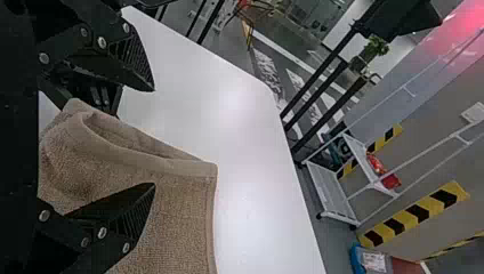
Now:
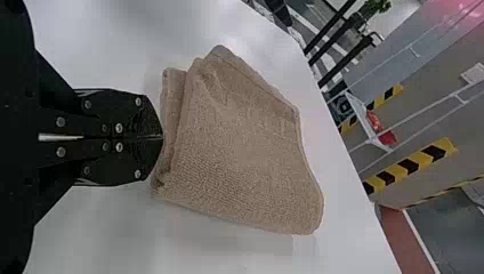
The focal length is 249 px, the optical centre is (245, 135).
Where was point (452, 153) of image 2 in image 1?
[464, 199]
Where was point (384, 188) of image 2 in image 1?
[393, 239]
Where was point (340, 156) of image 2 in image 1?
[295, 221]
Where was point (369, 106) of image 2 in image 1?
[370, 148]
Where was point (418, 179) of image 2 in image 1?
[430, 228]
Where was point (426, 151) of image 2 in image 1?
[435, 196]
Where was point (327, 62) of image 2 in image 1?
[326, 100]
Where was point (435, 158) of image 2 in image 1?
[446, 204]
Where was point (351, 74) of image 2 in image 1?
[349, 114]
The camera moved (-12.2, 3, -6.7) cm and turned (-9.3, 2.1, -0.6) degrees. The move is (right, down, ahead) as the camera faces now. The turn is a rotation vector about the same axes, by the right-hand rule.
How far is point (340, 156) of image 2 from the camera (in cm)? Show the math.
Match in image 1: (295, 221)
Lens distortion: small
Without the rotation = (295, 221) rotated by (9.3, -2.1, 0.6) degrees = (283, 178)
Disparity in x = 283 - 340 = -57 px
Pixels from centre = 283 - 245 = 38 px
Depth = (focal length × move right - pixels from centre × move ahead) / disparity = (249 × (-12.2) - 38 × (-6.7)) / (-57) = (-3037.8 - (-254.6)) / (-57) = -2783.2 / (-57) = 48.8 cm
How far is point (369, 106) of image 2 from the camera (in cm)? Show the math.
Match in image 1: (370, 148)
Lens distortion: small
Without the rotation = (370, 148) rotated by (9.3, -2.1, 0.6) degrees = (359, 109)
Disparity in x = 359 - 369 = -10 px
Pixels from centre = 359 - 245 = 114 px
Depth = (focal length × move right - pixels from centre × move ahead) / disparity = (249 × (-12.2) - 114 × (-6.7)) / (-10) = (-3037.8 - (-763.8)) / (-10) = -2274 / (-10) = 227.4 cm
